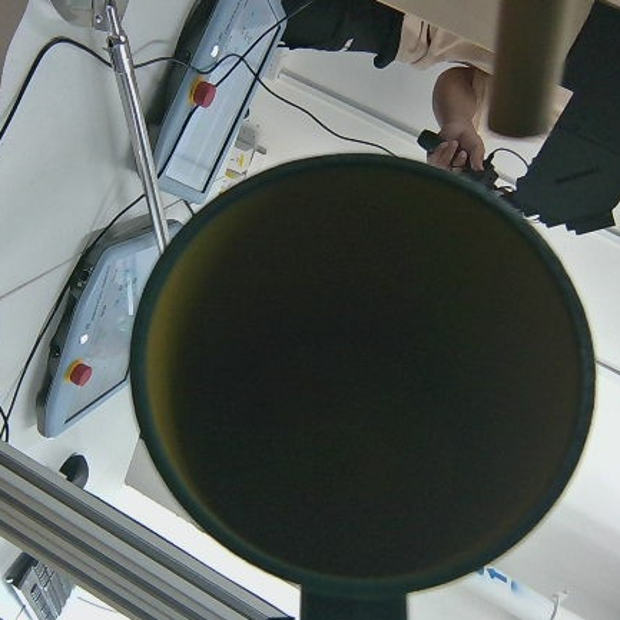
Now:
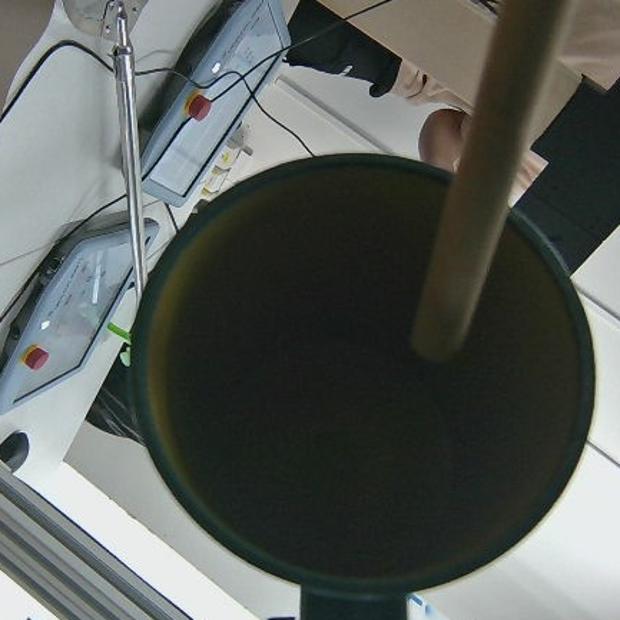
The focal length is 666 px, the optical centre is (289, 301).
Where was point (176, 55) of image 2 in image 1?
[173, 43]
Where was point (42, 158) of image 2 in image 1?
[53, 165]
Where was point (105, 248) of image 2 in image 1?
[132, 254]
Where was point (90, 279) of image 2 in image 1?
[122, 288]
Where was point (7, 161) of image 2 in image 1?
[19, 171]
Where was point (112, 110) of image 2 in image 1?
[117, 109]
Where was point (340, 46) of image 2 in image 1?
[337, 20]
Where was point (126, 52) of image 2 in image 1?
[121, 41]
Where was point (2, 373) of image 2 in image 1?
[48, 393]
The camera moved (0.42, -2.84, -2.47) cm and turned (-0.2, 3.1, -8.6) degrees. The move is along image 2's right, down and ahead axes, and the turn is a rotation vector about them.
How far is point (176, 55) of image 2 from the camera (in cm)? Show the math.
Same point in image 1: (173, 43)
Lens distortion: small
With the camera's turn undone = (173, 43) rotated by (0.2, -3.1, 8.6) degrees = (176, 21)
Shift in y = 21 - 55 = -34 px
Pixels from centre = 21 - 301 = -280 px
Depth = (focal length * move down - pixels from centre * move ahead) / shift = (666 * (-2.84) - (-280) * (-2.47)) / (-34) = (-1891.44 - 691.6) / (-34) = -2583.04 / (-34) = 76.0 cm
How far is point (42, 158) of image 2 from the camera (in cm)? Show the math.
Same point in image 1: (53, 165)
Lens distortion: small
With the camera's turn undone = (53, 165) rotated by (0.2, -3.1, 8.6) degrees = (35, 123)
Shift in y = 123 - 158 = -35 px
Pixels from centre = 123 - 301 = -178 px
Depth = (focal length * move down - pixels from centre * move ahead) / shift = (666 * (-2.84) - (-178) * (-2.47)) / (-35) = (-1891.44 - 439.66) / (-35) = -2331.1 / (-35) = 66.6 cm
